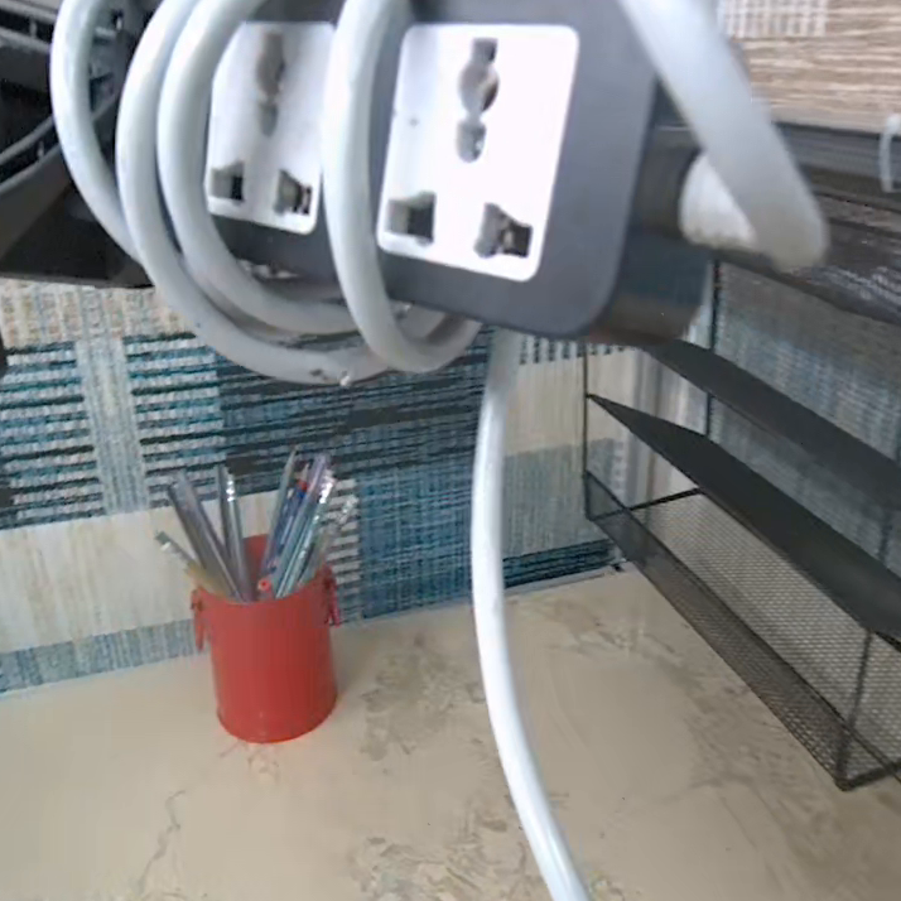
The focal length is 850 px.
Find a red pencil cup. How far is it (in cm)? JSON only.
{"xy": [270, 641], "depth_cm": 60.5}
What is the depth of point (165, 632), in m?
0.792
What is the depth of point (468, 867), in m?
0.536
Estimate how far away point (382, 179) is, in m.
0.148
